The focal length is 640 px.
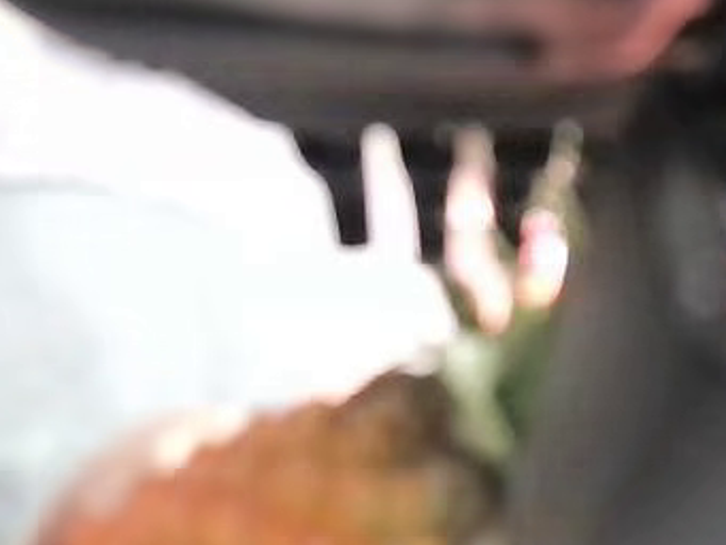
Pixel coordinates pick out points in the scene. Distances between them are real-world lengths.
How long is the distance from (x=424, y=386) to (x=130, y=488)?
71 millimetres

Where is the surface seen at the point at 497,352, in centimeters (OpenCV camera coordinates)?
(2.6, 1.6, 12.2)

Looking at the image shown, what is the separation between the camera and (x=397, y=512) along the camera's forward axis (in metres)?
0.118

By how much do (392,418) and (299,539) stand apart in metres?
0.028

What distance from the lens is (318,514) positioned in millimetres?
122

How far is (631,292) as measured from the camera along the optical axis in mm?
57

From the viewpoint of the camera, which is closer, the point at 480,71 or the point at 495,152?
the point at 480,71

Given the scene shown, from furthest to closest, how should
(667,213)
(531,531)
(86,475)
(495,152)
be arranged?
(86,475)
(495,152)
(531,531)
(667,213)

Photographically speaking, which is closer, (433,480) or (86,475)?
(433,480)

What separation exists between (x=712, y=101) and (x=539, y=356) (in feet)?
0.225

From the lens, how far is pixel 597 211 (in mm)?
62

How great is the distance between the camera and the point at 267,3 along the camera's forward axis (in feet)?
0.184

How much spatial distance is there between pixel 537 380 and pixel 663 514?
0.031 metres

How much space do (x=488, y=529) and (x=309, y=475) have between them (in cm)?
3.6

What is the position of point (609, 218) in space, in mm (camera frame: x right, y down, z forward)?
(24, -5, 60)

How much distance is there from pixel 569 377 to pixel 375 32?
0.041 metres

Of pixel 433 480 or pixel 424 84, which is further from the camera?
pixel 433 480

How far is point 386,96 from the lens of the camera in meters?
0.068

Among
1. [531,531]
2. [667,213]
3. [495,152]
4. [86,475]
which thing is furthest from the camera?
[86,475]

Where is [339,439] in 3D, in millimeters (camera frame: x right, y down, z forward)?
(-5, 33, 128)

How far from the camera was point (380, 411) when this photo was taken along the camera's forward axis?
0.127 m

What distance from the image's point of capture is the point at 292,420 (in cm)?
13.4

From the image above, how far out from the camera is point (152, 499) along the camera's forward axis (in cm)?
15.9
